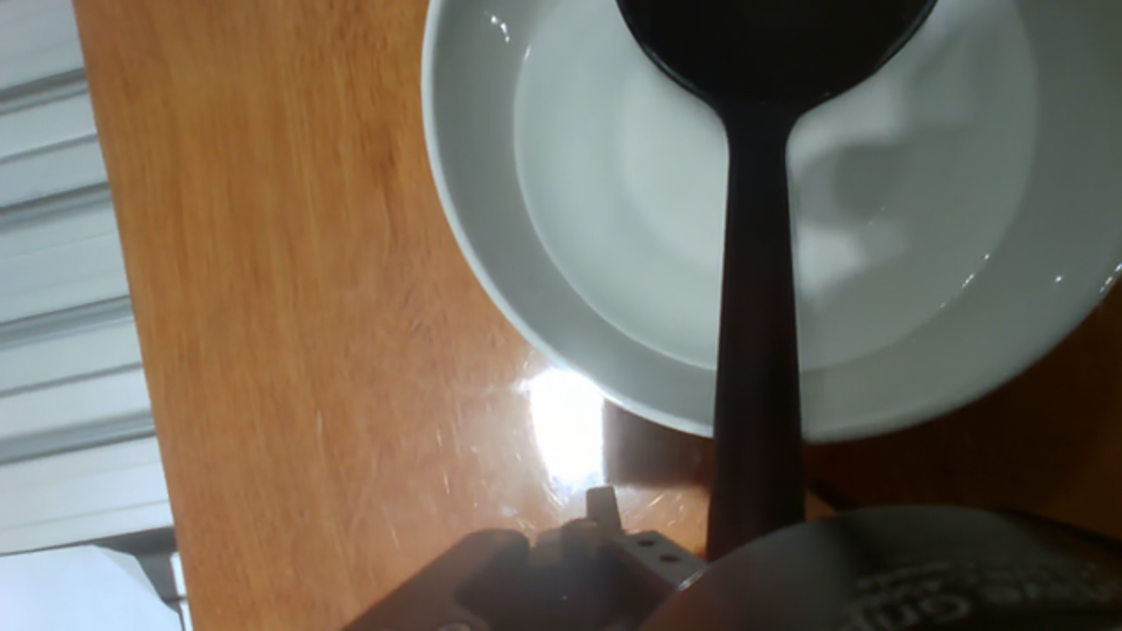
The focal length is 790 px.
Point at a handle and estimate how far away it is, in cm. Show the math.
Position in the image: (758, 419)
Opposite edges: (721, 333), (796, 336)
Span in pixels = √((796 - 721)² + (336 - 333)²) = 75 px
Actual span ≈ 1.8 cm
Depth = focal length · actual span / span in pixels = 790 · 1.8 / 75 = 19.0 cm
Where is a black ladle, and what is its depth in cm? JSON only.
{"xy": [765, 55], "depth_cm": 23.5}
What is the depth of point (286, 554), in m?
0.293
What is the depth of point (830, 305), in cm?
24.5
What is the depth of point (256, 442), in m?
0.295
